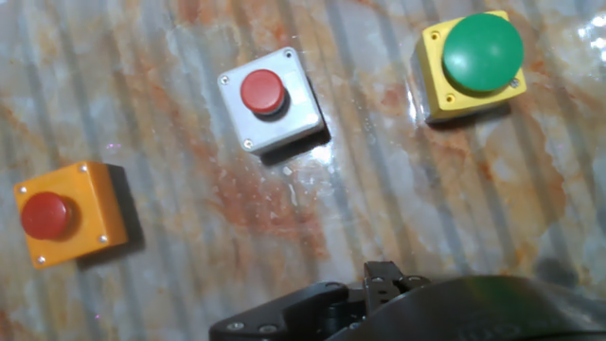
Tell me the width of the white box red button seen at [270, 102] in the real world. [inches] approx. 2.8in
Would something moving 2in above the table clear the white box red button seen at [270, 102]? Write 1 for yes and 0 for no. 0
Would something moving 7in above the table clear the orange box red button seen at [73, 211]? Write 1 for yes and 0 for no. 1
